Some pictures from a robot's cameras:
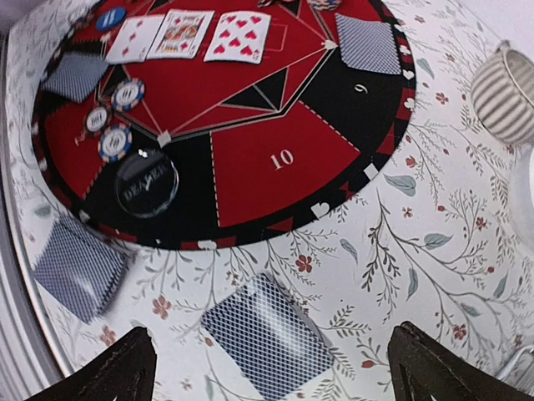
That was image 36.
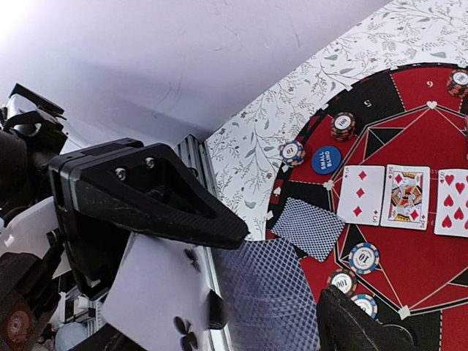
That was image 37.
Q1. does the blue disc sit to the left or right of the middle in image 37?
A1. right

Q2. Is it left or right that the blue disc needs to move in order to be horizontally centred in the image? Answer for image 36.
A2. right

